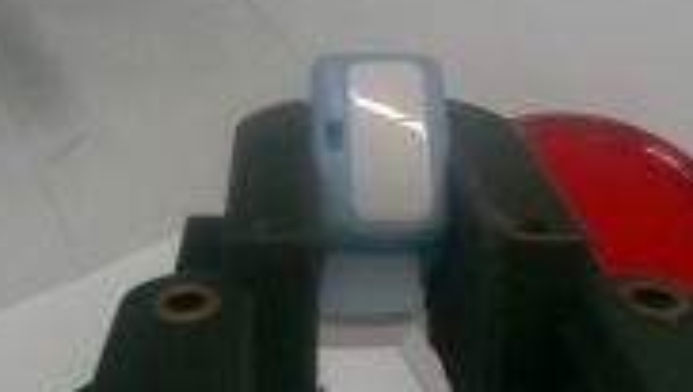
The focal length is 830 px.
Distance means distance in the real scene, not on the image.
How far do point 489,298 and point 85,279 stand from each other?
0.167 metres

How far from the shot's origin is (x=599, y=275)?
7.7cm

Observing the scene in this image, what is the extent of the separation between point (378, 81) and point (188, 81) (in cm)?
19.1

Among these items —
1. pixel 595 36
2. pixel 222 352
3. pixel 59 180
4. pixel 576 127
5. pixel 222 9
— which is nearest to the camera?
pixel 222 352

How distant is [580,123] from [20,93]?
182mm

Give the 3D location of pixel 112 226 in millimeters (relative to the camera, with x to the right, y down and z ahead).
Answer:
(-67, 9, 234)

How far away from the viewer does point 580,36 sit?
10.80 inches

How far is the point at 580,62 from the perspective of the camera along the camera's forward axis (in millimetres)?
266

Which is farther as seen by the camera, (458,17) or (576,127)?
(458,17)

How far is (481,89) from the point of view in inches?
10.27

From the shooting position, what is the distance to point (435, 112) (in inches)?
3.63

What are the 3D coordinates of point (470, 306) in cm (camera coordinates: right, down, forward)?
(1.2, 1.1, 8.3)

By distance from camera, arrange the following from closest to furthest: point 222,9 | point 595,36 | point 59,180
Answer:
point 59,180 → point 595,36 → point 222,9

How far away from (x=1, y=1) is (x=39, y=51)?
0.040 m

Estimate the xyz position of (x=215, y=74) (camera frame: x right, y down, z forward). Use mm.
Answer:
(-45, -41, 275)

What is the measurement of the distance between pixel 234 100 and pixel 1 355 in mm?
105

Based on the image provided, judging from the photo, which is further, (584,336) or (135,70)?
(135,70)

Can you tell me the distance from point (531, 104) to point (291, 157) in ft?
0.584

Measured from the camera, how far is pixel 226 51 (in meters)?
0.281

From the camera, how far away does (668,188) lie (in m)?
0.214

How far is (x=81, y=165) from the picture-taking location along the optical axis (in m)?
0.250

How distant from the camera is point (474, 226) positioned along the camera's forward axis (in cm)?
8.2

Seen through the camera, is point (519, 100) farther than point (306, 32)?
No
